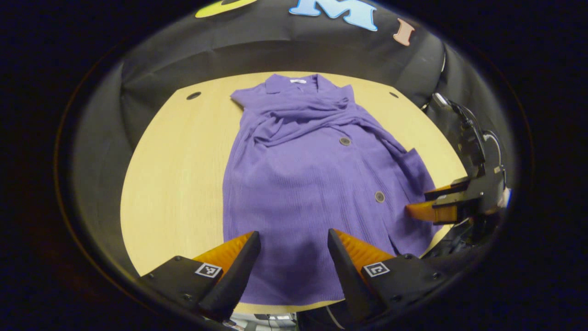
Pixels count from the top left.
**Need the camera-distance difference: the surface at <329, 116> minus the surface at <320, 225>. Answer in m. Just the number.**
0.118

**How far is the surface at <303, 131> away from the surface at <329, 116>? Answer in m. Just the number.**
0.077

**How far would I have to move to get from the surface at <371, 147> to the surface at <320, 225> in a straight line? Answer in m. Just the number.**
0.214

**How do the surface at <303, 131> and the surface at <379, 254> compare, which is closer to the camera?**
surface at <379, 254>

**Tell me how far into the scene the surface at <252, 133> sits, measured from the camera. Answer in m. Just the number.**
0.254

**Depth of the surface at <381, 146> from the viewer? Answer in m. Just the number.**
0.283

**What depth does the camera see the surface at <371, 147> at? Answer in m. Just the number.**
0.281

